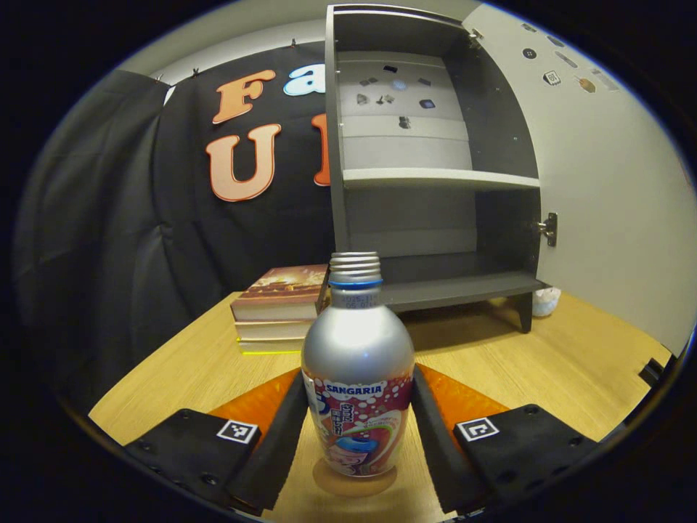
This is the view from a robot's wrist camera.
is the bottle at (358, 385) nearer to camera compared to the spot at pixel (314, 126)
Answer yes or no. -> Yes
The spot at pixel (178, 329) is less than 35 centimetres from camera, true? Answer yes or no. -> No
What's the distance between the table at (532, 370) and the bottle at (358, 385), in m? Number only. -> 0.377
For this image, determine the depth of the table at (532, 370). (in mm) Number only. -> 261
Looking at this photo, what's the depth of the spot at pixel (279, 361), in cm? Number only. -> 40.5
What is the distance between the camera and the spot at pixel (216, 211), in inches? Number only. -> 31.3
